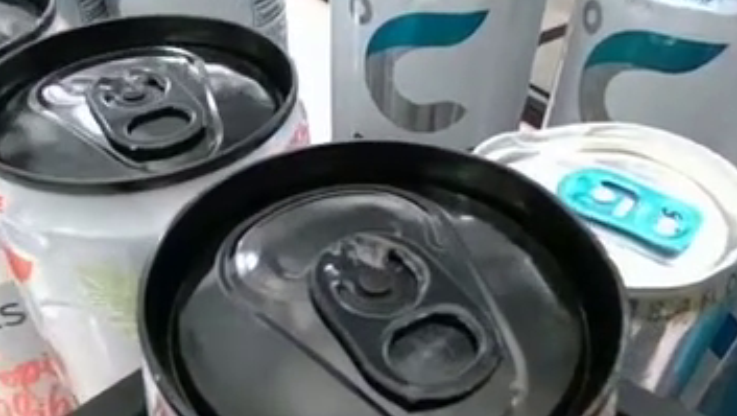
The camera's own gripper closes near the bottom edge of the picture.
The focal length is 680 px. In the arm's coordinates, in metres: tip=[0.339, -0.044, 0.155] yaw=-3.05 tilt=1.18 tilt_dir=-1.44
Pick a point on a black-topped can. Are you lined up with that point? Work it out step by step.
Black-topped can: pixel (385, 360)
Going straight down, the gripper lands at: (370, 397)
Offset right in the picture ≈ 0.001 m
Offset up in the picture ≈ -0.018 m (measured parallel to the ground, though from here the point appears above the landing spot)
Picture right, in the arm's axes = (cos(yaw), sin(yaw)) = (cos(-3.05), sin(-3.05)) = (-0.996, -0.091)
Picture up, in the arm's axes = (-sin(yaw), cos(yaw)) = (0.091, -0.996)
Move = offset right · picture right + offset up · picture up = 0.001 · (-0.996, -0.091) + (-0.018) · (0.091, -0.996) = (-0.003, 0.018) m
Goal = tip + move = (0.339, -0.044) + (-0.003, 0.018) = (0.336, -0.026) m
Length of the move = √((-0.003)² + 0.018²) = 0.018 m
Lined up (within 0.02 m)? 0.018 < 0.02, so yes
